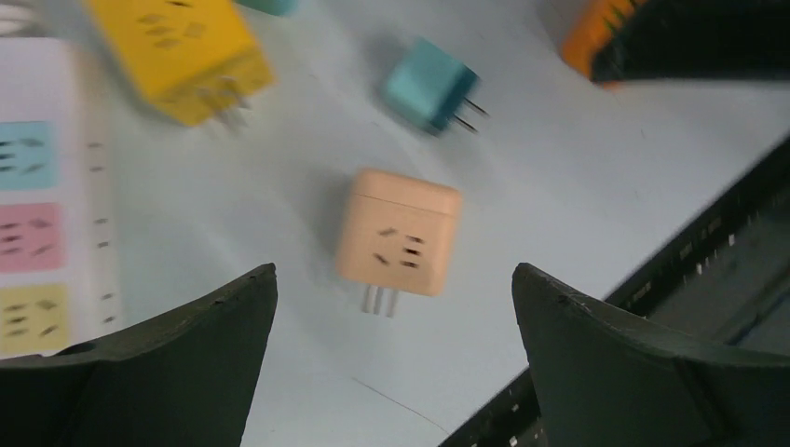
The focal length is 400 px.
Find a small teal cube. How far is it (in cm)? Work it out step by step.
Pixel: (429, 86)
Opposite edges: (406, 119), (449, 55)
Apparent span = √((449 - 406)² + (119 - 55)²) = 77 px
Physical span ≈ 4.4 cm
Depth = focal length · physical span / apparent span = 400 · 4.4 / 77 = 22.9 cm
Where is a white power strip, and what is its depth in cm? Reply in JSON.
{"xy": [59, 272], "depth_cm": 20.4}
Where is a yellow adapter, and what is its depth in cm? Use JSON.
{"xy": [182, 44], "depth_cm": 18.4}
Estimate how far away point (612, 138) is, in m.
0.276
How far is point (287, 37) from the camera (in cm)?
24.7
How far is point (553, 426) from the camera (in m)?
0.111
